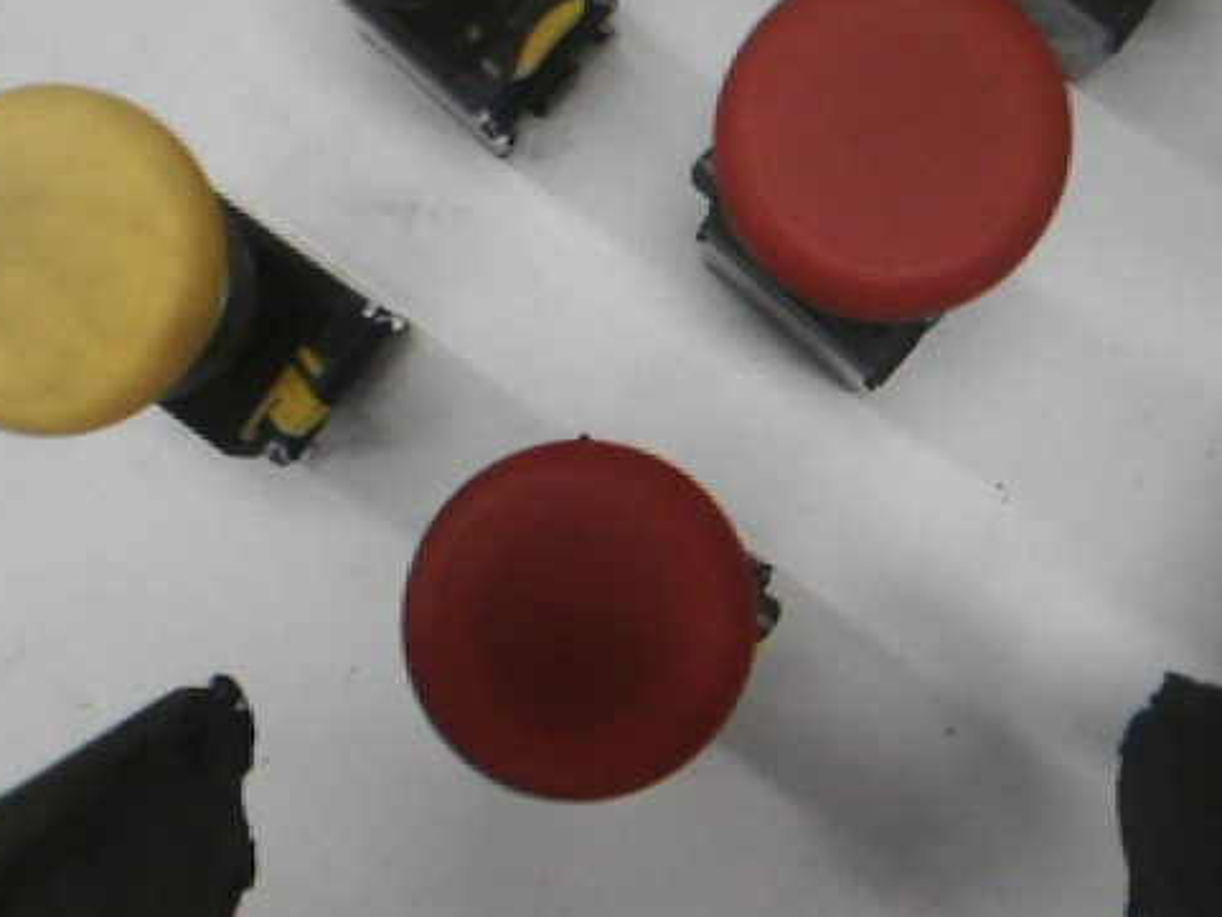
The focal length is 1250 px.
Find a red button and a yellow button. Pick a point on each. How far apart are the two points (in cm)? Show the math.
Red button: pixel (890, 135), depth: about 13.3 cm
Yellow button: pixel (54, 229), depth: about 13.6 cm
Gap across the image: about 9.0 cm
Depth gap = 13.6 - 13.3 = 0.3 cm
Straight-line distance = sqrt(gap across the image^2 + depth gap^2) = sqrt(9.0^2 + 0.3^2) = 9.0 cm
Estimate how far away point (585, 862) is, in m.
0.208
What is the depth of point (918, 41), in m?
0.133
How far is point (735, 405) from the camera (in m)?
0.208
